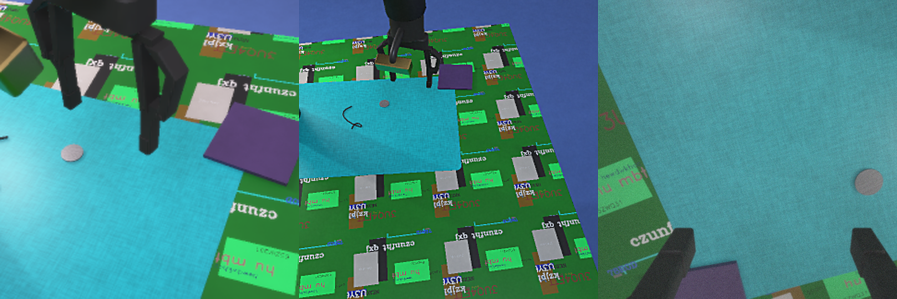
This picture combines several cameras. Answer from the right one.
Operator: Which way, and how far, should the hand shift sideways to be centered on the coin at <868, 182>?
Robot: Right by 86 millimeters.
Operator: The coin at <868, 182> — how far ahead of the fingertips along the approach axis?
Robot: Roughly 110 millimeters.
